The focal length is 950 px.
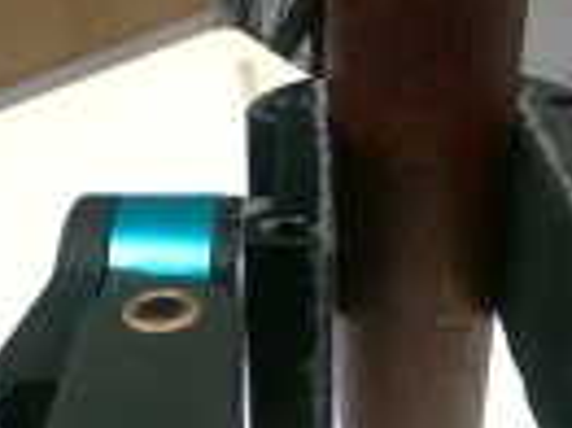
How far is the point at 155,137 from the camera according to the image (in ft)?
2.33

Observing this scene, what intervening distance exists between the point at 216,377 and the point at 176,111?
2.247 feet

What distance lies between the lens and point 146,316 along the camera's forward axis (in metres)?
0.07

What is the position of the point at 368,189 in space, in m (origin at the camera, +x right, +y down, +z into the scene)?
(0.008, -0.003, 0.093)

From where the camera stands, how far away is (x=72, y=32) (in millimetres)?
2161

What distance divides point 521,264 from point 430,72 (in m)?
0.02

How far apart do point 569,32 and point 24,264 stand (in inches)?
70.68

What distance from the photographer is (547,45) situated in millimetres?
2106

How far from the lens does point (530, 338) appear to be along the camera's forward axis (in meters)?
0.09

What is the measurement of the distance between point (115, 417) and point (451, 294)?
0.156ft

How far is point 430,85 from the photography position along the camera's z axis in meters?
0.09

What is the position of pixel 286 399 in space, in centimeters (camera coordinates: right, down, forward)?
(0.0, 1.5, 8.1)

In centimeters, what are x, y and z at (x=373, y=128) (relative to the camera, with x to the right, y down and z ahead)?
(0.8, -0.8, 8.9)

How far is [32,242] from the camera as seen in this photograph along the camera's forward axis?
626 mm

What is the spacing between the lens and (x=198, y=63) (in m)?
0.82

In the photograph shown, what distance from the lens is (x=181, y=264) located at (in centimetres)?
8.1
